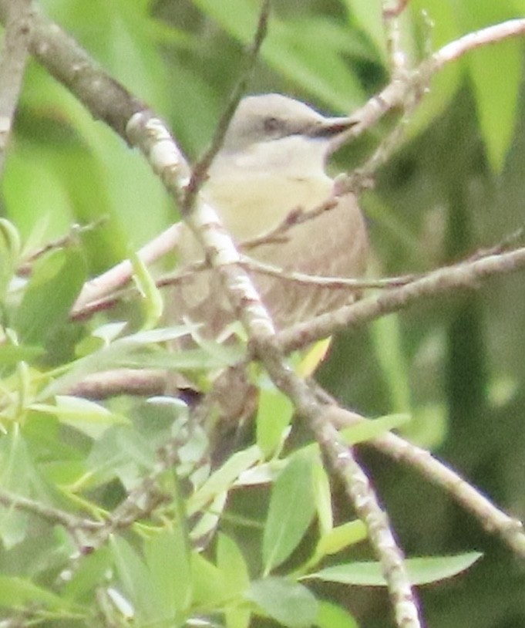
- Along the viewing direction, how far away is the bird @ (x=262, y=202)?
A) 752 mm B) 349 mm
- A)
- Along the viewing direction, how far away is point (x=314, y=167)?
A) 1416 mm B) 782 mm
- B)
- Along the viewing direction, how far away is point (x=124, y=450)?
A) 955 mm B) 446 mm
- B)
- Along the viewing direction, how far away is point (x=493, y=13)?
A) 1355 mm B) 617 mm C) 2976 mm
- B)
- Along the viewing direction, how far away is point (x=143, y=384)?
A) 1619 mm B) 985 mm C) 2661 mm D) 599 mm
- D)
